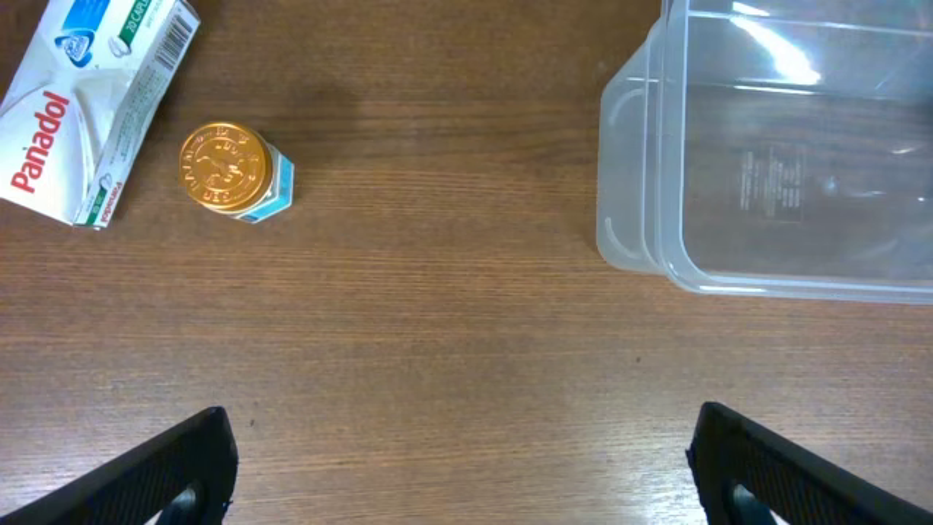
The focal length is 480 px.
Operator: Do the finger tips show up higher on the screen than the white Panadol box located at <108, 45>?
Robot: Nope.
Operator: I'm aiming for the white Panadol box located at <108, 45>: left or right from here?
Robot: Left, I think.
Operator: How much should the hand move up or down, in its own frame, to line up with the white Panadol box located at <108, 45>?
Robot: Move 6.7 centimeters up.
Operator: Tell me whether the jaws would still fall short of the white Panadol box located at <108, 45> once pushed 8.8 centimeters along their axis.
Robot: Yep.
